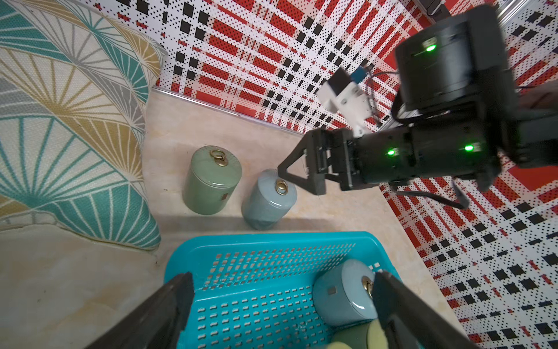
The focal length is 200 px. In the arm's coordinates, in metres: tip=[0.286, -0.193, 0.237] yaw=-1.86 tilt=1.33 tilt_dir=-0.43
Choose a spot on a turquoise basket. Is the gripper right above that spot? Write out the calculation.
Turquoise basket: at (256, 273)
Going straight down, the gripper lands: below the picture
Offset right in the picture ~ 0.065 m
Offset up in the picture ~ 0.082 m
Picture right, in the arm's axes = (cos(yaw), sin(yaw)) = (cos(-1.86), sin(-1.86)) = (-0.285, -0.958)
Picture up, in the arm's axes = (-sin(yaw), cos(yaw)) = (0.958, -0.285)
Move = offset right * picture right + offset up * picture up = 0.065 * (-0.285, -0.958) + 0.082 * (0.958, -0.285) = (0.060, -0.086) m
Target = tip + move = (0.286, -0.193) + (0.060, -0.086) = (0.346, -0.279) m
Distance to move = sqrt(0.060**2 + (-0.086)**2) = 0.105 m
Lined up (within 0.02 m)? 0.105 >= 0.02, so no
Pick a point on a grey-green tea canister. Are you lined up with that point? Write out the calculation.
Grey-green tea canister: at (216, 169)
Going straight down, the gripper lands: below the picture
Offset right in the picture ~ -0.038 m
Offset up in the picture ~ 0.190 m
Picture right, in the arm's axes = (cos(yaw), sin(yaw)) = (cos(-1.86), sin(-1.86)) = (-0.285, -0.958)
Picture up, in the arm's axes = (-sin(yaw), cos(yaw)) = (0.958, -0.285)
Move = offset right * picture right + offset up * picture up = -0.038 * (-0.285, -0.958) + 0.190 * (0.958, -0.285) = (0.193, -0.018) m
Target = tip + move = (0.286, -0.193) + (0.193, -0.018) = (0.479, -0.211) m
Distance to move = sqrt(0.193**2 + (-0.018)**2) = 0.194 m
Lined up (within 0.02 m)? 0.194 >= 0.02, so no
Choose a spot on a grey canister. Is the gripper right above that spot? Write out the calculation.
Grey canister: at (272, 199)
Going straight down, the gripper lands: below the picture
Offset right in the picture ~ 0.062 m
Offset up in the picture ~ 0.177 m
Picture right, in the arm's axes = (cos(yaw), sin(yaw)) = (cos(-1.86), sin(-1.86)) = (-0.285, -0.958)
Picture up, in the arm's axes = (-sin(yaw), cos(yaw)) = (0.958, -0.285)
Move = offset right * picture right + offset up * picture up = 0.062 * (-0.285, -0.958) + 0.177 * (0.958, -0.285) = (0.152, -0.110) m
Target = tip + move = (0.286, -0.193) + (0.152, -0.110) = (0.438, -0.303) m
Distance to move = sqrt(0.152**2 + (-0.110)**2) = 0.188 m
Lined up (within 0.02 m)? 0.188 >= 0.02, so no
